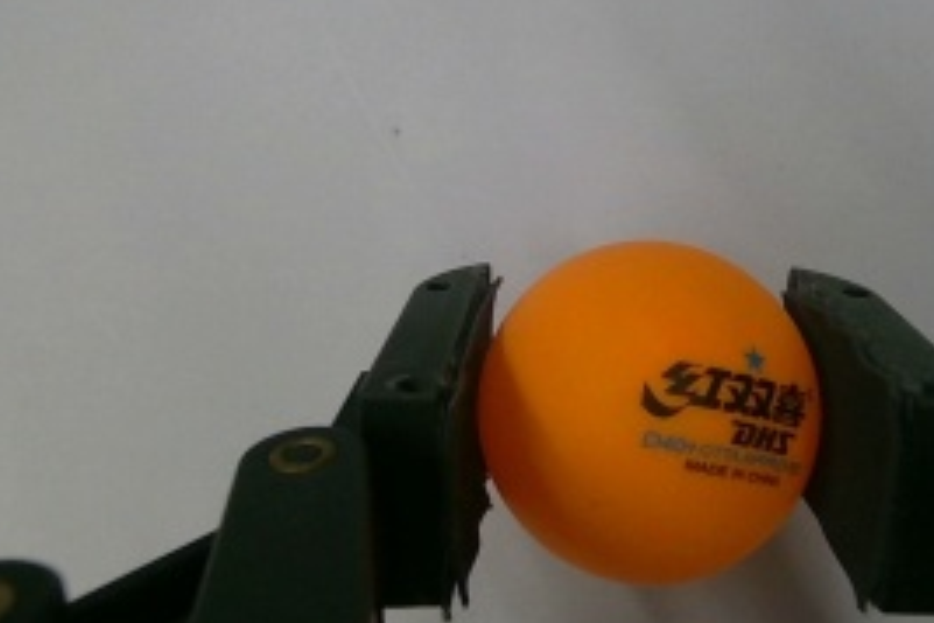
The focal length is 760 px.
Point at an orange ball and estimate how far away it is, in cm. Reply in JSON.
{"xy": [648, 407], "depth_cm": 6.4}
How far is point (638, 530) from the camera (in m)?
0.068
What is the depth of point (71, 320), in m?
0.144
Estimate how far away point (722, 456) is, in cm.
6.4
